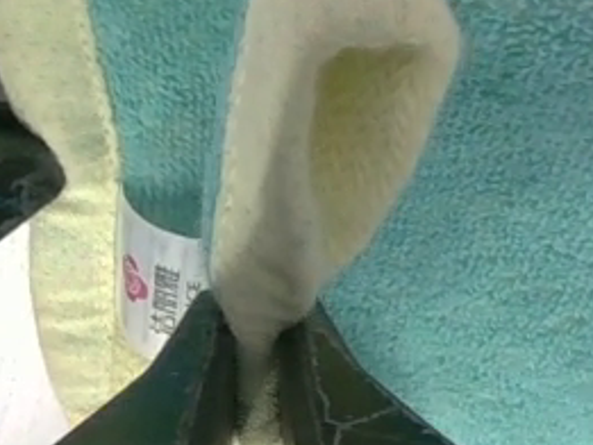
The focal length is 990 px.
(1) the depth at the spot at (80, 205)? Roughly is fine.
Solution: 0.16 m
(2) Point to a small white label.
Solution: (155, 287)
